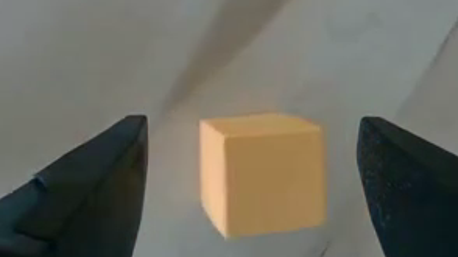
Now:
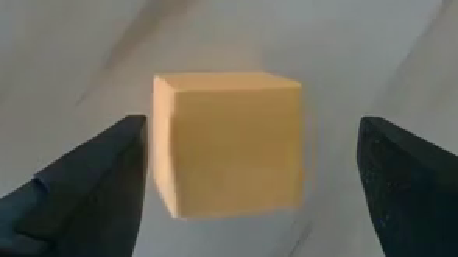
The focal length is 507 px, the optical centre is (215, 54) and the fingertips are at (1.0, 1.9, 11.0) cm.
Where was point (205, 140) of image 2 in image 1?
[247, 174]
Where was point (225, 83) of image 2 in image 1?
[261, 127]
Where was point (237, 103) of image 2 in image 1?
[272, 145]
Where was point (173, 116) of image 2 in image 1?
[225, 158]
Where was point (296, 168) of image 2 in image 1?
[319, 196]
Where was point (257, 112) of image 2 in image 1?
[288, 152]
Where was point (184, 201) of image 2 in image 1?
[231, 224]
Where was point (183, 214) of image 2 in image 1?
[230, 234]
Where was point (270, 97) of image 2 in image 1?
[297, 139]
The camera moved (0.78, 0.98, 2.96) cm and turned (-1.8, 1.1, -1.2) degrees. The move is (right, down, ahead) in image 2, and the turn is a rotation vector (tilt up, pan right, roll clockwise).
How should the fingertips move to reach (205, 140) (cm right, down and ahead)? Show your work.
Match in image 1: (247, 174)
Lens distortion: small
Without the rotation = (247, 174) rotated by (1.8, -1.1, 1.2) degrees = (235, 158)
Disparity in x = 235 - 205 = 30 px
Pixels from centre = 235 - 215 = 20 px
Depth = (focal length * move right - pixels from centre * move ahead) / disparity = (507 * 0.78 - 20 * 2.96) / 30 = (395.46 - 59.2) / 30 = 336.26 / 30 = 11.2 cm
Right of the camera = (x - centre x) * depth / focal length = (205 - 215) * 11.2 / 507 = -0.2 cm
Down from the camera = (y - centre y) * depth / focal length = (140 - 54) * 11.2 / 507 = 1.9 cm
From the fingertips = (right, down, depth) - fingertips = (-0.2, 1.9, 11.2) - (1.0, 1.9, 11.0) = (-1.2, 0.0, 0.2) cm
Between the fingers? yes
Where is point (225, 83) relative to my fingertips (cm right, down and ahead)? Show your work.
Match in image 1: (261, 127)
Lens distortion: small
Without the rotation = (261, 127) rotated by (1.8, -1.1, 1.2) degrees = (250, 112)
Disparity in y = 112 - 83 = 29 px
Pixels from centre = 112 - 54 = 58 px
Depth = (focal length * move down - pixels from centre * move ahead) / disparity = (507 * 0.98 - 58 * 2.96) / 29 = (496.86 - 171.68) / 29 = 325.18 / 29 = 11.2 cm
Right of the camera = (x - centre x) * depth / focal length = (225 - 215) * 11.2 / 507 = 0.2 cm
Down from the camera = (y - centre y) * depth / focal length = (83 - 54) * 11.2 / 507 = 0.6 cm
From the fingertips = (right, down, depth) - fingertips = (0.2, 0.6, 11.2) - (1.0, 1.9, 11.0) = (-0.8, -1.3, 0.2) cm
Between the fingers? maybe
